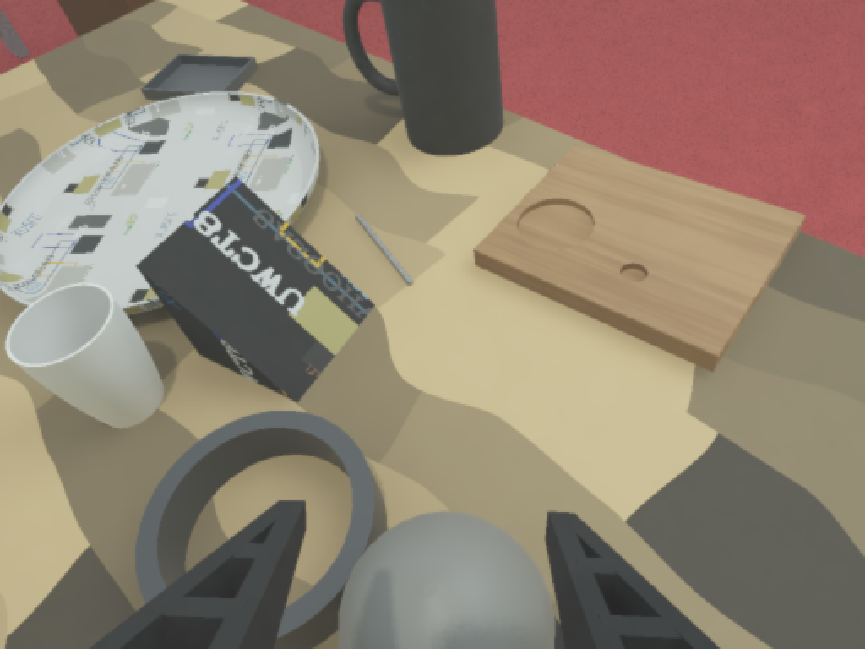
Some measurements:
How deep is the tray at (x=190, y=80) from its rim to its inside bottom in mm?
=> 8 millimetres
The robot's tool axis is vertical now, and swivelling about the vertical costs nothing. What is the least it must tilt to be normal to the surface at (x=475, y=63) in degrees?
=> 90°
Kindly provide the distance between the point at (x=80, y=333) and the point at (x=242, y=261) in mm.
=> 84 millimetres
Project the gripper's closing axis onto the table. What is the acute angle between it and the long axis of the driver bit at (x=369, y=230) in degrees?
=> 59°
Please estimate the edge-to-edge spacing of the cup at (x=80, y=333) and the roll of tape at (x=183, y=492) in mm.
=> 47 millimetres
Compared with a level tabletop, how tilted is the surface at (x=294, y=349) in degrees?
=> 44°
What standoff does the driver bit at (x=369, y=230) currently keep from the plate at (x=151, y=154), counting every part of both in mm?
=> 29 millimetres
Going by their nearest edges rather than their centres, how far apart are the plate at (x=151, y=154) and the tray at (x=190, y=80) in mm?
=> 19 millimetres
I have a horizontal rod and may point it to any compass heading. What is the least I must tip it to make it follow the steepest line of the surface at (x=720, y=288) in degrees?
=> 0°
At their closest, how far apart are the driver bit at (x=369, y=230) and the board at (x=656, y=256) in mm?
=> 34 millimetres
